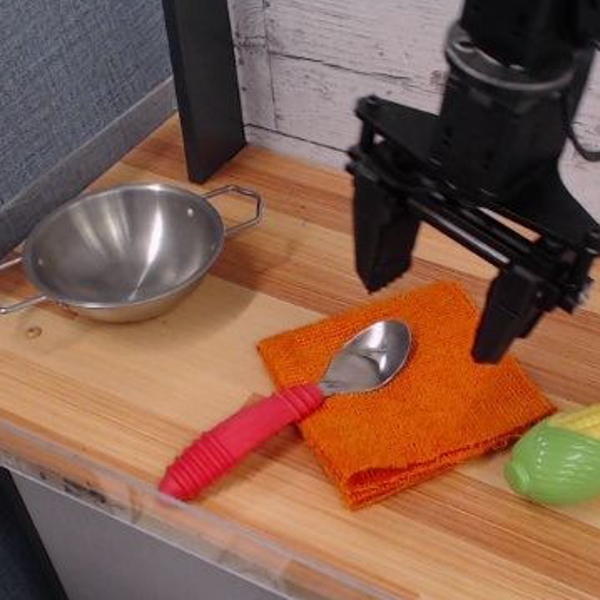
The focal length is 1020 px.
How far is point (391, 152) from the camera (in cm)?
35.5
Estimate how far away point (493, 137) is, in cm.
31.3
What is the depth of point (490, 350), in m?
0.36
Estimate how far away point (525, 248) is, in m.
0.34
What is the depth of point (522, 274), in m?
0.33
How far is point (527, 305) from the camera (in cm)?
33.6
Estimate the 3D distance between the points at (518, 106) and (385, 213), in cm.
7.4
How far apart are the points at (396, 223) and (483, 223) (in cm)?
4.0
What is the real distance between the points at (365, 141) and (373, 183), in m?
0.02
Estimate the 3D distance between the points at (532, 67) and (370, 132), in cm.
8.1
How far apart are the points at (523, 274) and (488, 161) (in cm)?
3.9
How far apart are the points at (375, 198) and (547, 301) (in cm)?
7.0
